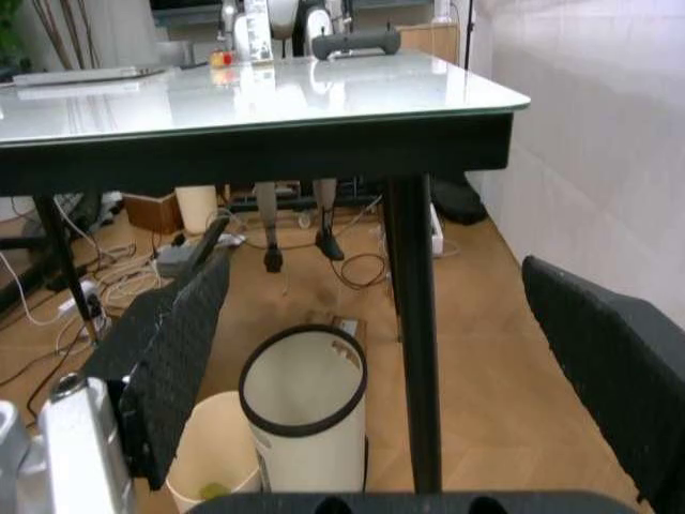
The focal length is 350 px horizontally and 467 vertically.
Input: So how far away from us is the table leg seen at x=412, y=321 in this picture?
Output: 45.3 cm
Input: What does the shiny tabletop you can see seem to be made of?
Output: Glass, by the look of it
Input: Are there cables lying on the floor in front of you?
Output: Yes, there are several cables on the floor, mostly on the left.
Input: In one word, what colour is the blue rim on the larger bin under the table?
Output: Black
